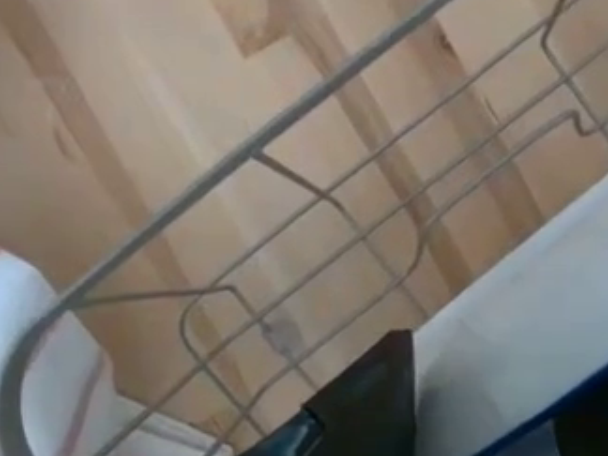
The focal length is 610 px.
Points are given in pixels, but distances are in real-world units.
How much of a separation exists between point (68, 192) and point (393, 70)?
0.17m

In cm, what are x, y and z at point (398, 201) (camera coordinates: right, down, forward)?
(4.7, -1.3, 29.4)

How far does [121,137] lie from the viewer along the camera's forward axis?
0.31m

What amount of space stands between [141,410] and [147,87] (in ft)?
0.51

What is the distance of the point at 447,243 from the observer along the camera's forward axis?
292mm

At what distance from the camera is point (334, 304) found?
301 millimetres

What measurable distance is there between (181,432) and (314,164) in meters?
0.15

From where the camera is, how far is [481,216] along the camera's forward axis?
0.948ft

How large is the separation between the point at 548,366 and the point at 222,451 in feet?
0.82

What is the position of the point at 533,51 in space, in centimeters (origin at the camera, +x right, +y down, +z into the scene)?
(11.0, -8.5, 28.2)

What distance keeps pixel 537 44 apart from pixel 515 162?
57mm

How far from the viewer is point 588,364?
0.08 m

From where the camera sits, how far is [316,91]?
0.30 meters

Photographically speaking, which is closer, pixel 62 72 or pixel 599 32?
pixel 599 32

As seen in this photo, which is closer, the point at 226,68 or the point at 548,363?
the point at 548,363

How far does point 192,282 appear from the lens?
1.015 ft

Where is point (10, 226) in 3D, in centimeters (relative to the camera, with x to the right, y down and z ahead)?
(-13.7, 0.0, 31.9)

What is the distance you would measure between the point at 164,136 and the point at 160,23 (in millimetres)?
52

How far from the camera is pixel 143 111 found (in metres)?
0.31

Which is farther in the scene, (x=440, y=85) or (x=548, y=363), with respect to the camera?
(x=440, y=85)

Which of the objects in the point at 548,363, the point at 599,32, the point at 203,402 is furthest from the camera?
the point at 203,402

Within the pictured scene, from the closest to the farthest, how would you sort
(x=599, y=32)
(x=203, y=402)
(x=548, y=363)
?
(x=548, y=363), (x=599, y=32), (x=203, y=402)

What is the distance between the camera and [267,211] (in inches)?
11.93
